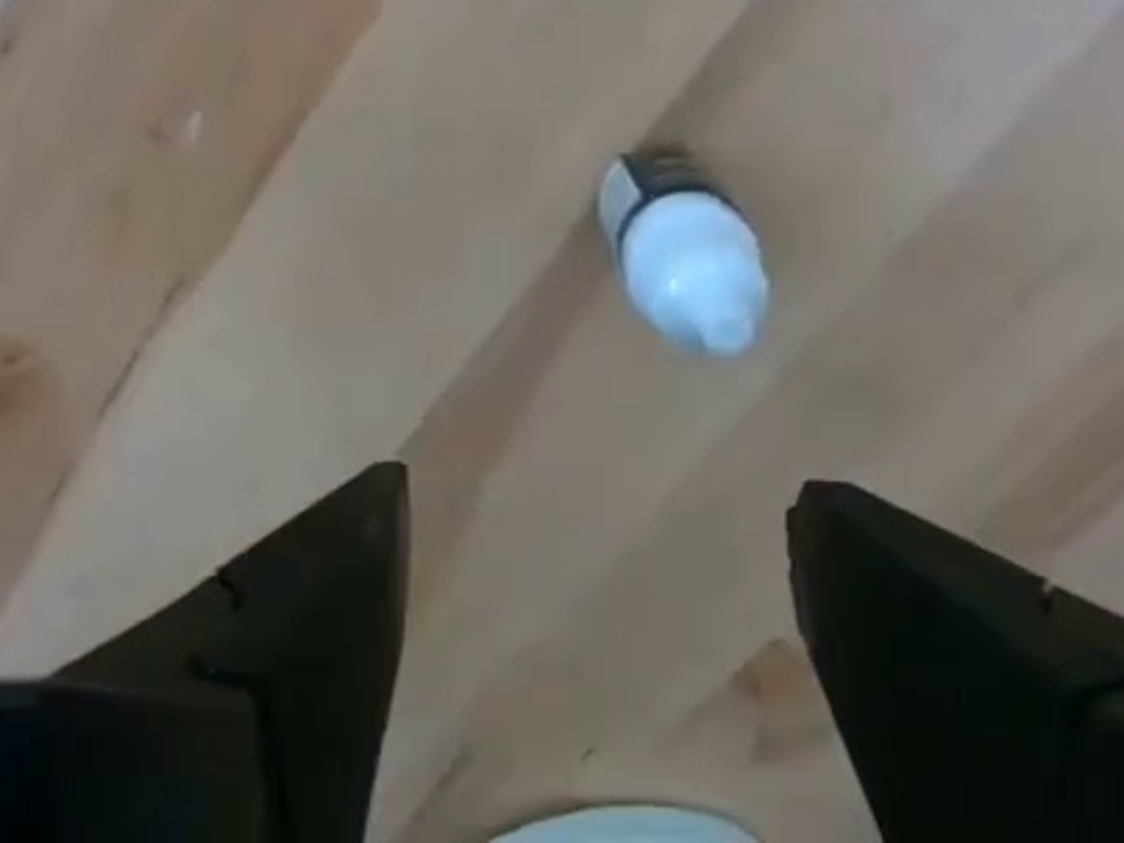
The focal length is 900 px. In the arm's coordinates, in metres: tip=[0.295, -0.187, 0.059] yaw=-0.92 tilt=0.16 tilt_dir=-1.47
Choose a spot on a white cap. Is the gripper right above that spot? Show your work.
White cap: at (685, 271)
Where the gripper would land: (546, 338)
Gap right in the image: about 0.011 m
Gap up in the image: about 0.026 m
Image right, in the arm's axes = (cos(yaw), sin(yaw)) = (cos(-0.92), sin(-0.92)) = (0.606, -0.796)
Image up, in the arm's axes = (-sin(yaw), cos(yaw)) = (0.796, 0.606)
Move = gap right * image right + gap up * image up = 0.011 * (0.606, -0.796) + 0.026 * (0.796, 0.606) = (0.027, 0.007) m
New position = tip + move = (0.295, -0.187) + (0.027, 0.007) = (0.322, -0.180) m
Distance to move = sqrt(0.027^2 + 0.007^2) = 0.028 m
Lined up (within 0.02 m)? 0.028 >= 0.02, so no
